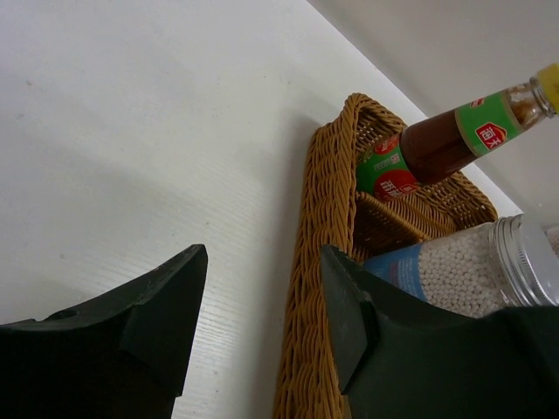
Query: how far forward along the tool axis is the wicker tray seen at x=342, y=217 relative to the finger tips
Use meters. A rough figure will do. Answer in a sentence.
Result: The axial distance from the jaws to the wicker tray is 0.08m.
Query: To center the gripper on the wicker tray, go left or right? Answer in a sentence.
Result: Compared with the jaws, the wicker tray is off to the right.
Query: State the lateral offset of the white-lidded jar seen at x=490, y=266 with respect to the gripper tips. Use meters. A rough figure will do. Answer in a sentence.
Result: The left-right offset of the white-lidded jar seen at x=490, y=266 with respect to the end effector is 0.13m to the right.
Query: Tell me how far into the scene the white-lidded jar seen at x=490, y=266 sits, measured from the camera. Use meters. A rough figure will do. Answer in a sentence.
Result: Along the camera's viewing axis, the white-lidded jar seen at x=490, y=266 is 0.19m out.
